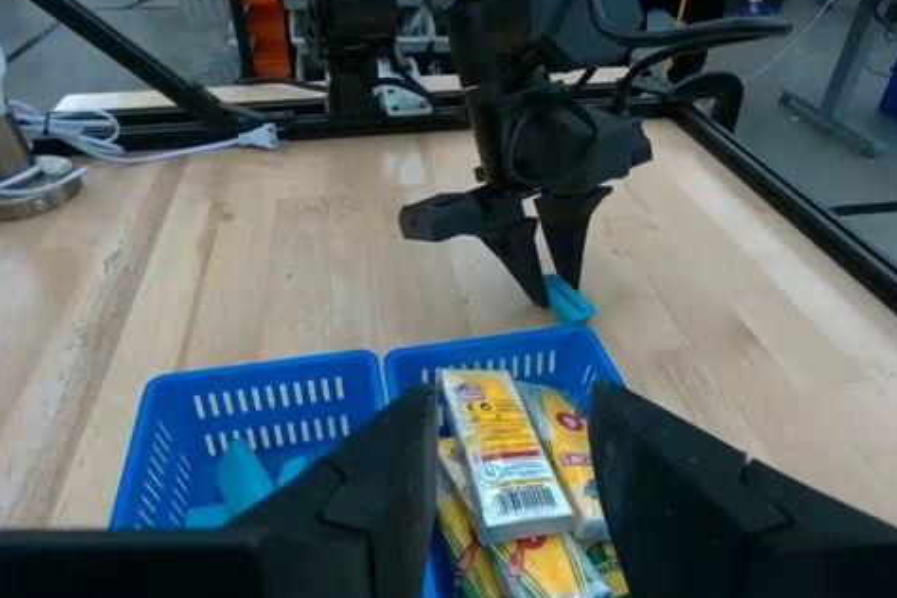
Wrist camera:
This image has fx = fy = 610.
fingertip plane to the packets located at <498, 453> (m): 0.134
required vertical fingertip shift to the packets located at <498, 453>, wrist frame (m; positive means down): 0.103
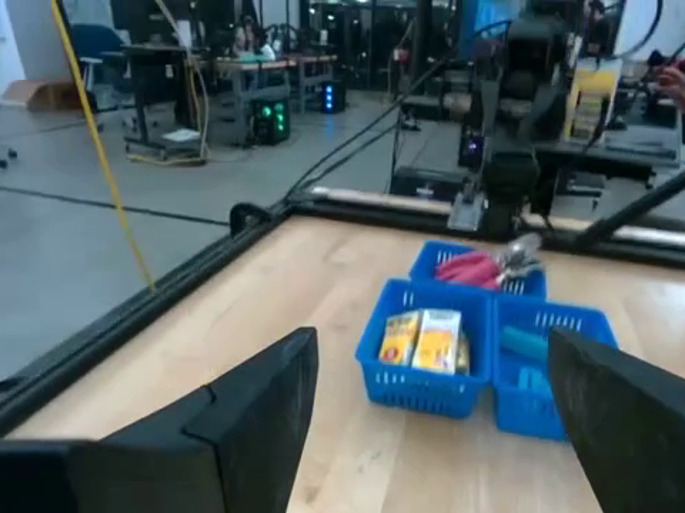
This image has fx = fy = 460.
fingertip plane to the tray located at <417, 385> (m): 0.229
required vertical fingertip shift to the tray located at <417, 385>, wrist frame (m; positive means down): 0.173
